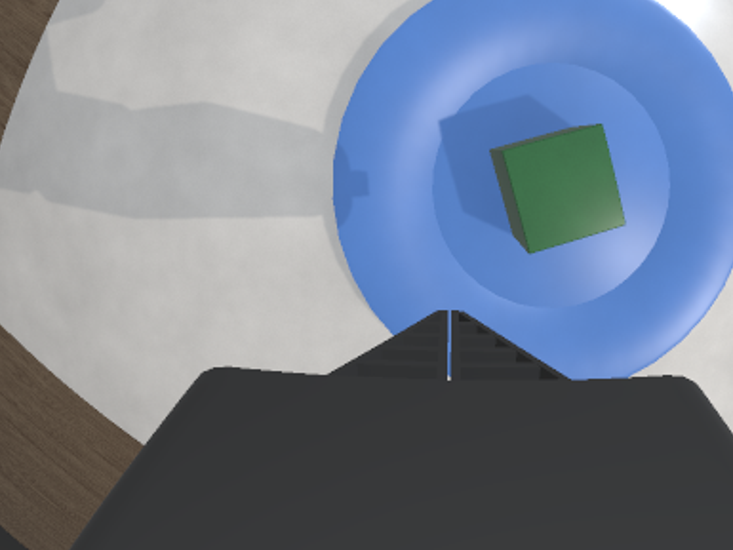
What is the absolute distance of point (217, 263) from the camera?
0.856 ft

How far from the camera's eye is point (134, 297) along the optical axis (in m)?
0.28

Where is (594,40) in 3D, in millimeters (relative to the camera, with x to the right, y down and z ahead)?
(107, -112, 196)

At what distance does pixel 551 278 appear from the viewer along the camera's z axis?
23.5cm

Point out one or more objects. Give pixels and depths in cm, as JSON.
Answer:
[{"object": "cube", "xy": [558, 187], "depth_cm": 18.1}, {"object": "plate", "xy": [518, 88], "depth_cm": 21.3}]

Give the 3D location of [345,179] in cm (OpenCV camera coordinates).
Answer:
(-1.0, -4.4, 22.4)

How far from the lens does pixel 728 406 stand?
0.24m

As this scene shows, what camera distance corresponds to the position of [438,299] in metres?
0.24

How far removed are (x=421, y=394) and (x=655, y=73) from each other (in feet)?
0.69

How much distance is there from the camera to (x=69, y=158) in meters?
0.26

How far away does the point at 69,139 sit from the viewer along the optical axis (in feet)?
0.84

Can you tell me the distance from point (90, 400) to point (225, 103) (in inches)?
8.80

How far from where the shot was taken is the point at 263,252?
25.5 centimetres
